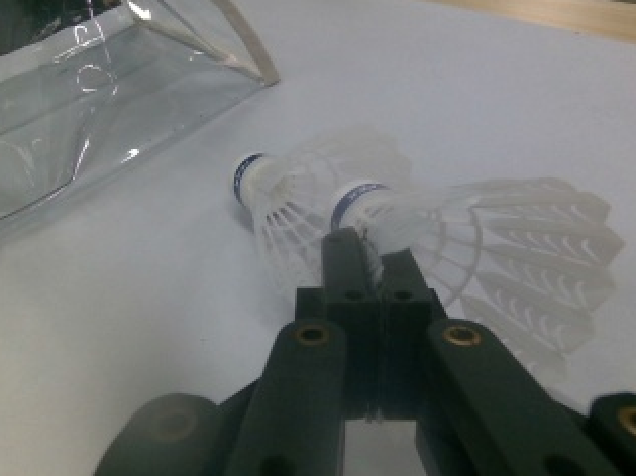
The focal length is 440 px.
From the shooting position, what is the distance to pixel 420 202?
0.450ft

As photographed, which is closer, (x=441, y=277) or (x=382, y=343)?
(x=382, y=343)

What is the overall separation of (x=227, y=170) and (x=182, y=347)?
0.327 feet

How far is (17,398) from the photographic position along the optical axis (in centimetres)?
15.6

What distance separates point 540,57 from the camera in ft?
0.82

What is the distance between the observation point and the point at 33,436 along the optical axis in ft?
0.47

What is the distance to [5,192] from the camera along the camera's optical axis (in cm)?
23.9

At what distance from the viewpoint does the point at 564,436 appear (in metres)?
0.05

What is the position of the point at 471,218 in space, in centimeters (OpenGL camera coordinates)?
(4.8, 0.6, -13.6)

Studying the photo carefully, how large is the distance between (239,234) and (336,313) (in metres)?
0.12

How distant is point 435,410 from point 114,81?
32.7 centimetres

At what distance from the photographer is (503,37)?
10.65 inches

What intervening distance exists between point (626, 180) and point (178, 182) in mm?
203

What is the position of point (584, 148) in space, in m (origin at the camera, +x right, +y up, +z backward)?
(0.119, 0.040, -0.193)

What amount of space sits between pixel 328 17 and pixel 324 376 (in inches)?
13.12

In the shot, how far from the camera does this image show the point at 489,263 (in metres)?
0.13

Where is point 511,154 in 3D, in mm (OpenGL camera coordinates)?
(88, 38, -198)

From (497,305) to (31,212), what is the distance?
0.748ft

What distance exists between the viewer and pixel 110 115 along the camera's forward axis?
28.3cm

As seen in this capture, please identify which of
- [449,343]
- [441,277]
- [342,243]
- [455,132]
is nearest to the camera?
[449,343]

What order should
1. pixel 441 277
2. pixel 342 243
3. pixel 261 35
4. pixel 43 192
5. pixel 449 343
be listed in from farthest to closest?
pixel 261 35 > pixel 43 192 > pixel 441 277 > pixel 342 243 > pixel 449 343

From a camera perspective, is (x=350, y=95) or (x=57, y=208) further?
(x=350, y=95)

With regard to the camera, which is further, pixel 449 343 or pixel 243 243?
pixel 243 243
